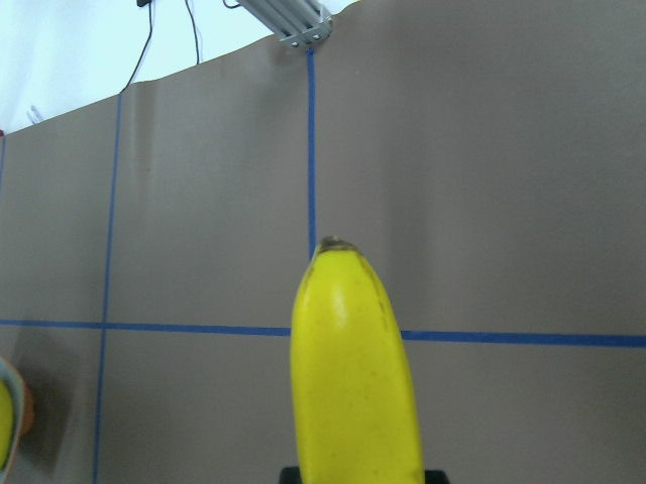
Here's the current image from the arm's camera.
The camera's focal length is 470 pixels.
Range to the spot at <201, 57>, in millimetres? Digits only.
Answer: 880
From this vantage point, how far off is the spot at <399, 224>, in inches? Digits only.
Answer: 20.0
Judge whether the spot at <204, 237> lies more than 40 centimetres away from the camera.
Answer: yes
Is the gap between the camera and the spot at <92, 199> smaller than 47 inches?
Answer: yes
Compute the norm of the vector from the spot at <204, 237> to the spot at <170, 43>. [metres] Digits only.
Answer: 0.499
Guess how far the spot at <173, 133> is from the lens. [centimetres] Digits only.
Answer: 72.5
